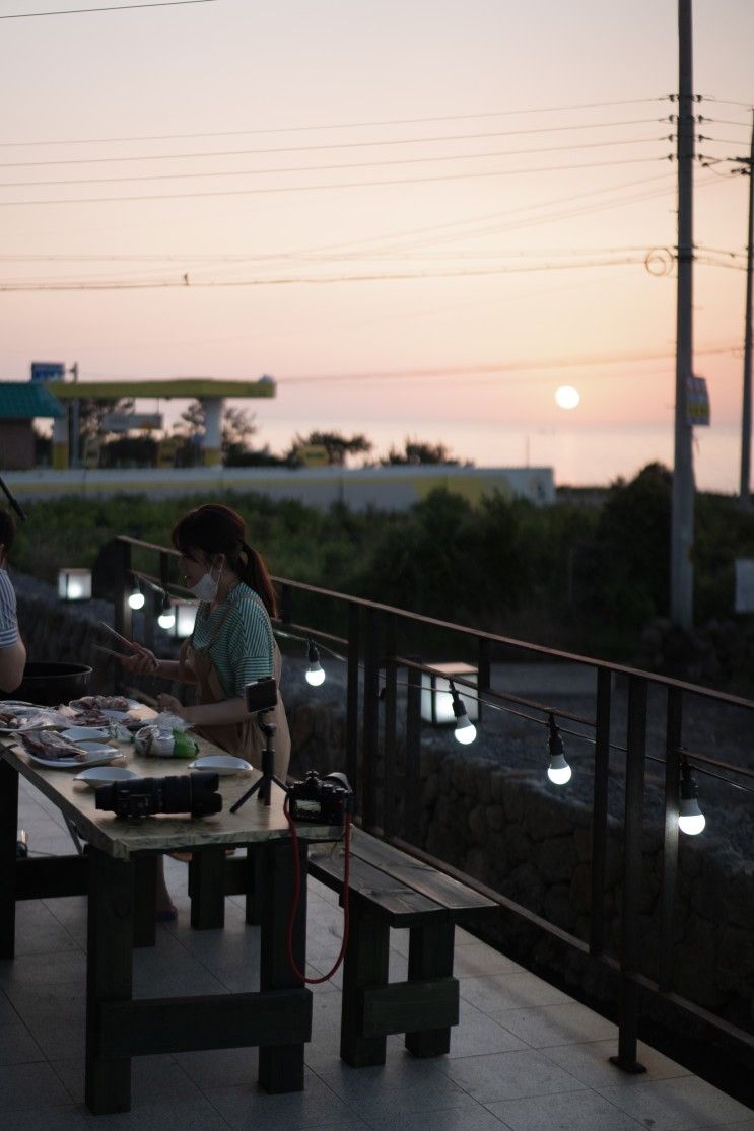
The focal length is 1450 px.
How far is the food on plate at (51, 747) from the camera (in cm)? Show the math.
Opposite edges: (22, 744), (81, 748)
Real span ≈ 15.0 cm
Span in the image = √((81 - 22)² + (748 - 744)²) = 59 px
Distance from the camera = focal length · real span / span in the image = 1450 · 15.0 / 59 = 368.6 cm
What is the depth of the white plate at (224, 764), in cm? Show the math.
Opposite edges: (188, 766), (252, 766)
Real span ≈ 15.6 cm
Span in the image = 252 - 188 = 64 px
Distance from the camera = focal length · real span / span in the image = 1450 · 15.6 / 64 = 353.4 cm
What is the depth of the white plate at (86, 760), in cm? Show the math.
Opposite edges: (33, 763), (122, 753)
Real span ≈ 22.2 cm
Span in the image = √((122 - 33)² + (763 - 753)²) = 90 px
Distance from the camera = focal length · real span / span in the image = 1450 · 22.2 / 90 = 357.7 cm
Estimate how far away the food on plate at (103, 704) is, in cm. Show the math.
Opposite edges: (69, 702), (132, 705)
Real span ≈ 18.2 cm
Span in the image = √((132 - 69)² + (705 - 702)²) = 63 px
Distance from the camera = focal length · real span / span in the image = 1450 · 18.2 / 63 = 418.9 cm
